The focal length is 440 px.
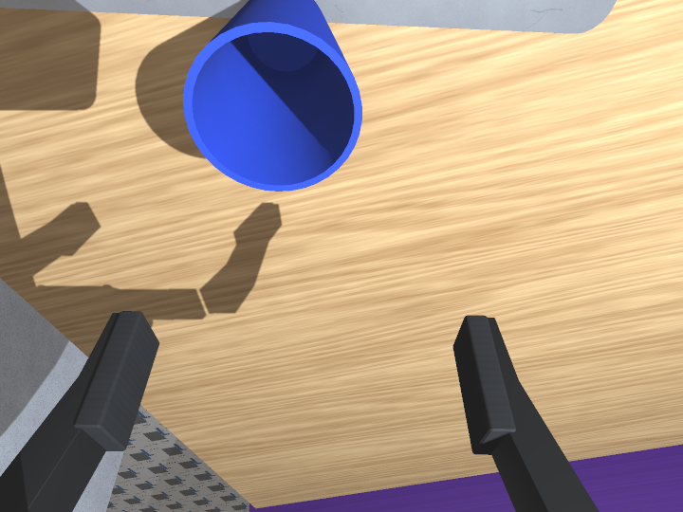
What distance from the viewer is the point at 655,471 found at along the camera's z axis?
64.6 centimetres

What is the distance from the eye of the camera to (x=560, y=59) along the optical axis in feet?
0.852

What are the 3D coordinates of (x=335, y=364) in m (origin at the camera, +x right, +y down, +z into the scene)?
(-0.006, 0.114, 0.461)

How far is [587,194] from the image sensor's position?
33.0cm

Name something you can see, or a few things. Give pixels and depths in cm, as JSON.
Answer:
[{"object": "cup", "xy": [274, 98], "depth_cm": 22.9}]

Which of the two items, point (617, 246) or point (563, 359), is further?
point (563, 359)

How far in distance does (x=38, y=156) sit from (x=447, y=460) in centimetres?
62.6

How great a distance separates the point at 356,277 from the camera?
14.73 inches

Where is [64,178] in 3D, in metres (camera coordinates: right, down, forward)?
(-0.185, -0.052, 0.293)

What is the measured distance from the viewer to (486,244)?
357 millimetres

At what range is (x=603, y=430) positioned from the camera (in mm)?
614

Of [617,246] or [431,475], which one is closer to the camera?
[617,246]

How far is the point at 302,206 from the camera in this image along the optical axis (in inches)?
12.61

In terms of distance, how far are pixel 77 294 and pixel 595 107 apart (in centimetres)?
41.4

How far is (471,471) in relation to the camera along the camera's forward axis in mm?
685

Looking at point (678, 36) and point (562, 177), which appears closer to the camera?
point (678, 36)

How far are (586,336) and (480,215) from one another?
220mm

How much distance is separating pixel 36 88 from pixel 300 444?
19.43 inches
